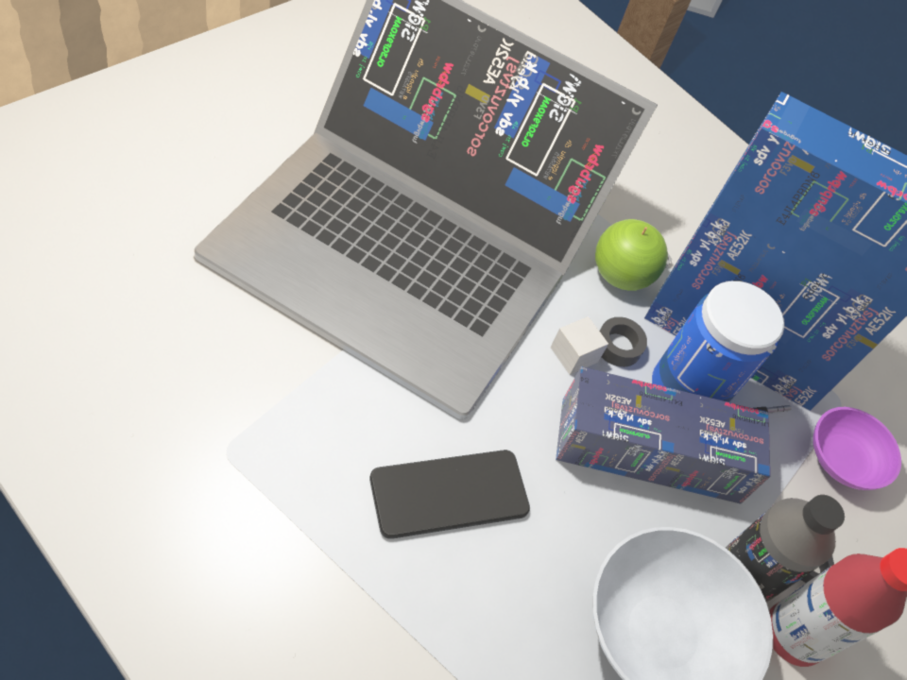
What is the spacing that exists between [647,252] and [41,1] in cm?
67.9

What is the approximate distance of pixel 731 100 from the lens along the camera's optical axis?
247.9 cm

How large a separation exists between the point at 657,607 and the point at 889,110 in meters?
2.178

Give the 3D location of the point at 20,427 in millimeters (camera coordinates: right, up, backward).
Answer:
(-384, -78, -839)

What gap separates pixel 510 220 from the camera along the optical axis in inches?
40.69

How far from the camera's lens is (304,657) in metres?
0.776

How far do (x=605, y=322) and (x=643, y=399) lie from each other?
12.8 centimetres

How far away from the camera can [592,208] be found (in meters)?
1.001

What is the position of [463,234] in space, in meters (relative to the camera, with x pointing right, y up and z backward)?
(0.011, 0.115, -1.035)

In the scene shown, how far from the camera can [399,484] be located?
86.5 centimetres

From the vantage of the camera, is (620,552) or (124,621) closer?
(124,621)

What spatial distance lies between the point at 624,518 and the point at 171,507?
0.416 meters

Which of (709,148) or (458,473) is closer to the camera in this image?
(458,473)

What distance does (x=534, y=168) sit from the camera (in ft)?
3.311

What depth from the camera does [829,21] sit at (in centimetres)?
275.8

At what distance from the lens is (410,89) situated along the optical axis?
1.029 metres

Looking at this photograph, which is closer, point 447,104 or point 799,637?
point 799,637
